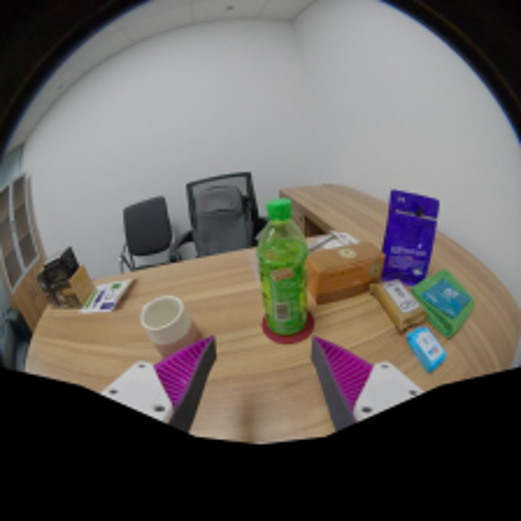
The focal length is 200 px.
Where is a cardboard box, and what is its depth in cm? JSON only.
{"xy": [343, 273], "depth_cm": 32.3}
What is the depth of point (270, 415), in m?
0.19
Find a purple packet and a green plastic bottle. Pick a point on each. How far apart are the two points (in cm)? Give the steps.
Purple packet: at (412, 217), depth ~ 31.0 cm
Green plastic bottle: at (282, 247), depth ~ 23.0 cm
Gap across the image ~ 28.2 cm
Depth gap = 31.0 - 23.0 = 8.0 cm
Total distance = sqrt(gap across the image**2 + depth gap**2) = sqrt(28.2**2 + 8.0**2) = 29.3 cm
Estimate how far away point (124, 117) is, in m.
1.02
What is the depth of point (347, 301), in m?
0.35
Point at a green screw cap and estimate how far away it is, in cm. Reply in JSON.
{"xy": [277, 208], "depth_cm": 22.2}
